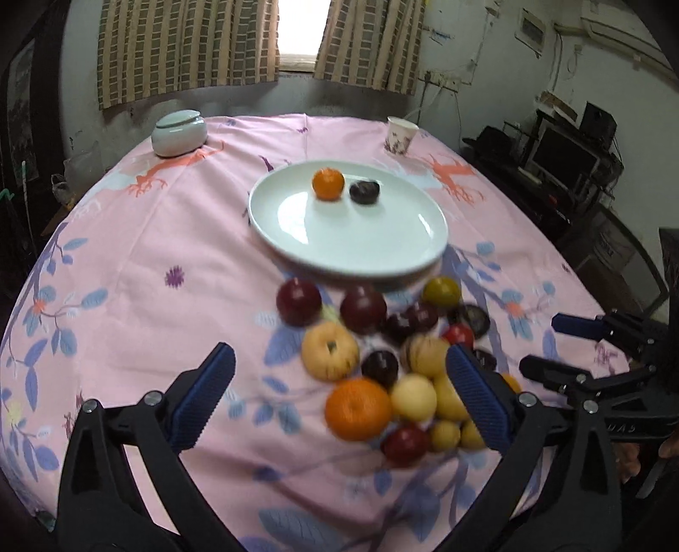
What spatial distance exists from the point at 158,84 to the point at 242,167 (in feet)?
3.191

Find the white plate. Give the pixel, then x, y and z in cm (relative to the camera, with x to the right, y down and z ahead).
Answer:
(296, 229), at (-5.2, -4.8, 31.2)

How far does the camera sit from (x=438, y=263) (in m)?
0.312

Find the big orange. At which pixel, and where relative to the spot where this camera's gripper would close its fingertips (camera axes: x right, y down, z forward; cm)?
(357, 408), offset (1.2, 5.4, 1.9)

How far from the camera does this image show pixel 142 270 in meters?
0.235

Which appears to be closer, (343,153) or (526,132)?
(343,153)

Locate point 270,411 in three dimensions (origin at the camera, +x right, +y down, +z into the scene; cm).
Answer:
(-5.1, 10.4, 16.8)

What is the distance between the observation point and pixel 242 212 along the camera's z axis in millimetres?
327

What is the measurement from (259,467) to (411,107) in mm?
1446

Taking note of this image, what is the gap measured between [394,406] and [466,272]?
0.212 meters

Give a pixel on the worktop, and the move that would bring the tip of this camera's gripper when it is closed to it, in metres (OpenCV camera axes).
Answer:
[148, 276], offset (-0.209, -0.027, 0.101)

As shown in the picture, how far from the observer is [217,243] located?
0.283m

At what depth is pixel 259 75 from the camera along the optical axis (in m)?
0.834

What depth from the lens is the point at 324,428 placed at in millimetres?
163

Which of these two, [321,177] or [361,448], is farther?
[321,177]

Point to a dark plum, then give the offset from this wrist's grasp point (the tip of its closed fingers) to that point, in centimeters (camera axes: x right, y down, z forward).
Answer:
(364, 191), offset (3.6, -14.6, 22.9)

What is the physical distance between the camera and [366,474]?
13.5 cm

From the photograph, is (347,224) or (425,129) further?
(425,129)

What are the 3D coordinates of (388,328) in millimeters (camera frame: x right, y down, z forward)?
(41, 50, 215)

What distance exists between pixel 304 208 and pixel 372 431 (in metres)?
0.281

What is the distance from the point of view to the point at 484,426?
67mm
